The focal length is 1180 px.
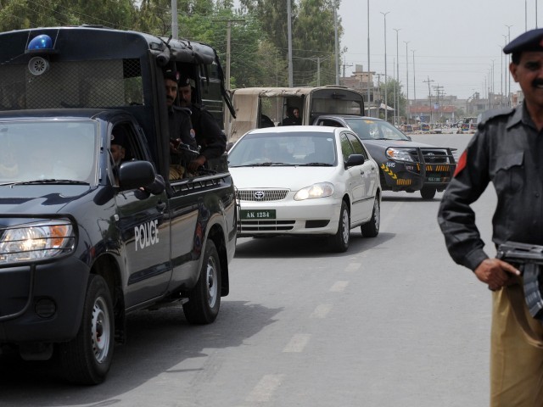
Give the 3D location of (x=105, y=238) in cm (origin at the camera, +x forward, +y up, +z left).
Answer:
(710, -21, 100)

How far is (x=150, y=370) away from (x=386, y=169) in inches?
646

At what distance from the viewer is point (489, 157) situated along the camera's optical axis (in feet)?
14.5

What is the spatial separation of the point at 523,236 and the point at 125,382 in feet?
11.8

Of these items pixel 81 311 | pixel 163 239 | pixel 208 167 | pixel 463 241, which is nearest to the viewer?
pixel 463 241

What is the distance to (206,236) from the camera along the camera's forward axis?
941 centimetres

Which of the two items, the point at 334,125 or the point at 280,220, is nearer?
the point at 280,220

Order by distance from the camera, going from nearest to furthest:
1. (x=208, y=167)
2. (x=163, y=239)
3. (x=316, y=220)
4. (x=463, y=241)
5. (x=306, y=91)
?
(x=463, y=241)
(x=163, y=239)
(x=208, y=167)
(x=316, y=220)
(x=306, y=91)

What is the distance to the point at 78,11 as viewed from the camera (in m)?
56.6

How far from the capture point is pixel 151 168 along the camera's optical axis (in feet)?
24.8

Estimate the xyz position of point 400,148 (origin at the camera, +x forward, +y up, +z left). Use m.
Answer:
(23.77, 1.10, -2.59)

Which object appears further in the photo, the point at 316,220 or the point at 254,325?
the point at 316,220

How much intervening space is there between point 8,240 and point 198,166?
338 cm

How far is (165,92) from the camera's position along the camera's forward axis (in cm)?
886

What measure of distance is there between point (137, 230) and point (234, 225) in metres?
2.90

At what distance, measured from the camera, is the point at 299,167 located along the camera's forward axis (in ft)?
49.6

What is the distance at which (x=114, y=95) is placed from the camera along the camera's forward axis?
9.09 metres

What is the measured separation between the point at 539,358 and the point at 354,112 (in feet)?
103

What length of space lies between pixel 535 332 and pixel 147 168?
3.77 meters

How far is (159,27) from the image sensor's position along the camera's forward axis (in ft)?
216

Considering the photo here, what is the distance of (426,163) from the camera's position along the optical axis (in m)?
24.4

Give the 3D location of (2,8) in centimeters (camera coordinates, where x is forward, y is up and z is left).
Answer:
(5303, 881, 1213)

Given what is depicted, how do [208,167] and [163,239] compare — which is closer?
[163,239]
